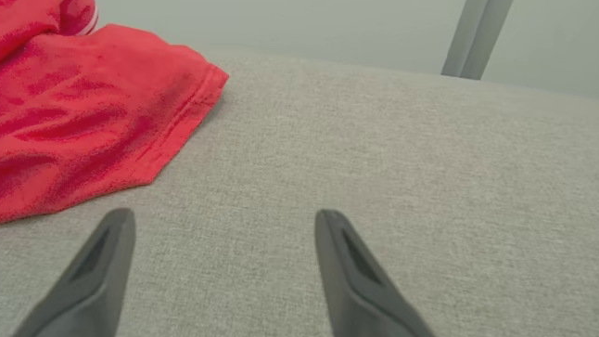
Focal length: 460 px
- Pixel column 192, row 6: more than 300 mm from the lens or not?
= yes
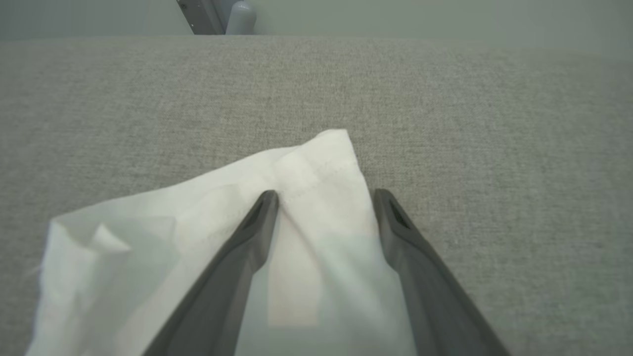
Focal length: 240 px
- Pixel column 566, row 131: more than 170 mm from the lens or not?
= no
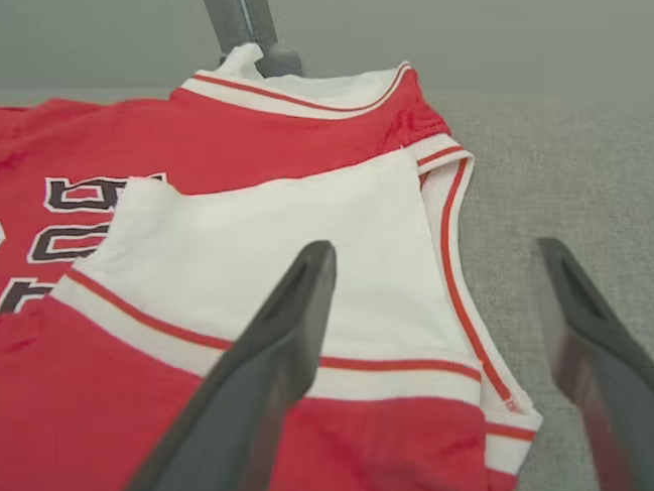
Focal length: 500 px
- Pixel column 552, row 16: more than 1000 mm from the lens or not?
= no
